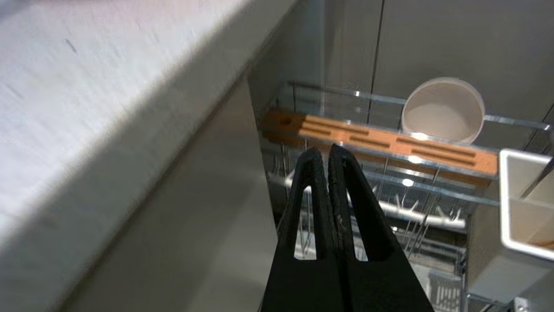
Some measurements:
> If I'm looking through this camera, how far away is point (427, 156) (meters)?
0.469
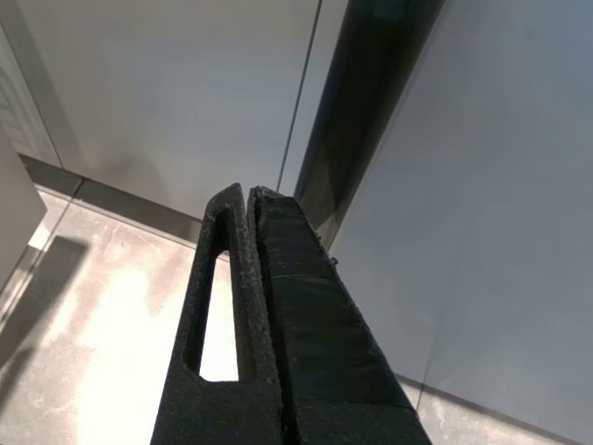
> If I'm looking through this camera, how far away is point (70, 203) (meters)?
0.873
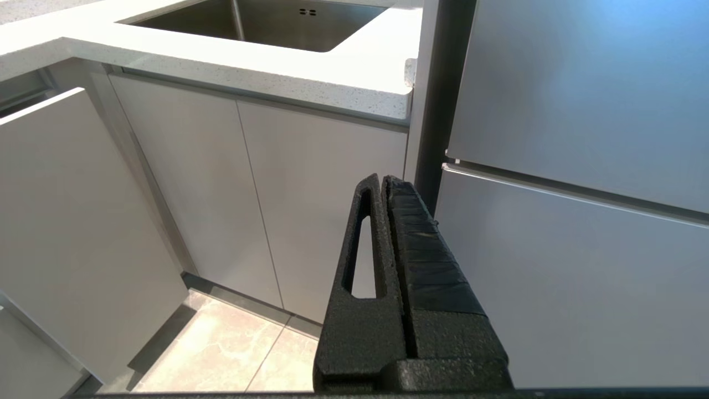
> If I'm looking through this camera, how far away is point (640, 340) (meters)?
0.489
